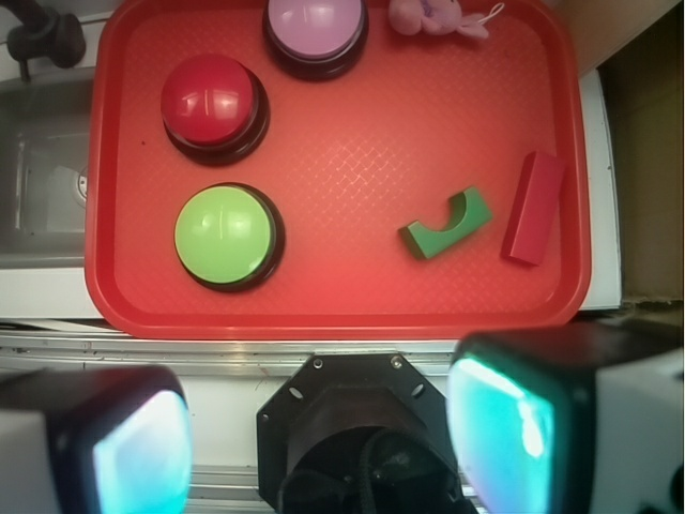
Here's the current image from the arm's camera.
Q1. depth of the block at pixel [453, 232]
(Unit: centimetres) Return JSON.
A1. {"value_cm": 25.8}

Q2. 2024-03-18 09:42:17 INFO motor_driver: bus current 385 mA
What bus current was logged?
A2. The logged bus current was 385 mA.

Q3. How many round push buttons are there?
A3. Three buttons.

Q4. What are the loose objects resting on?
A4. They are on a red plastic tray with a raised rim.

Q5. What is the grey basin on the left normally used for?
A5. Washing things.

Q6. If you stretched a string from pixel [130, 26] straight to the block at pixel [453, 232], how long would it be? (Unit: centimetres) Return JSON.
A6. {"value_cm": 32.2}

